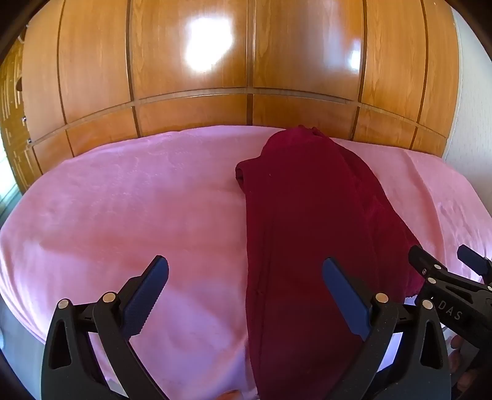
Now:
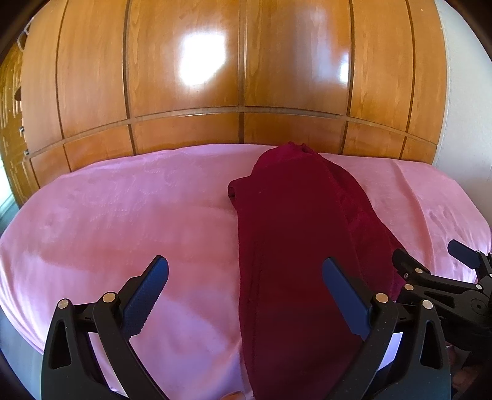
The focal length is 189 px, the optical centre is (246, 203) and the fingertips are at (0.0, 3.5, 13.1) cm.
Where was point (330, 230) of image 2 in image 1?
[341, 219]
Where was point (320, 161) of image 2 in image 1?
[331, 145]
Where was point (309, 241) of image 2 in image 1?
[319, 230]
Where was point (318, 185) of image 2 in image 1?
[329, 171]
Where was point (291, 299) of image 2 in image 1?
[299, 293]
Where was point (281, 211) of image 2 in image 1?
[290, 196]
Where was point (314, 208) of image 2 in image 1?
[325, 195]
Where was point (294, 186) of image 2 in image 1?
[304, 171]
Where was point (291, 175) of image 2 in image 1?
[302, 159]
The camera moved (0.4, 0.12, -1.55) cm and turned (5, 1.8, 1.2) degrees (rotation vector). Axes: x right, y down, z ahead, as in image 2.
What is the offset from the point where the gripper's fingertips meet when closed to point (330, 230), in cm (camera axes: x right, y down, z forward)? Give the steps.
Match in image 1: (341, 219)
Lens distortion: small
Corrected for the turn = (341, 219) rotated by (-5, -1.8, -1.2) degrees = (335, 233)
Parallax in x = 335 - 330 = 5 px, too small to triangulate
Depth by eye: about 19.6 cm
Right of the camera: about 9.4 cm
Down from the camera: about 3.1 cm
From the fingertips = (right, down, depth) - fingertips = (9.4, 3.1, 19.6) - (0.0, 3.5, 13.1) = (9.4, -0.4, 6.5) cm
Between the fingers? no
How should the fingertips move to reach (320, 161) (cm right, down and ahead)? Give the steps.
Match in image 1: (331, 145)
Lens distortion: too large to triangulate
Depth by eye: about 30.8 cm
Right of the camera: about 12.9 cm
Down from the camera: about -7.5 cm
From the fingertips = (right, down, depth) - fingertips = (12.9, -7.5, 30.8) - (0.0, 3.5, 13.1) = (12.9, -11.0, 17.7) cm
Between the fingers? no
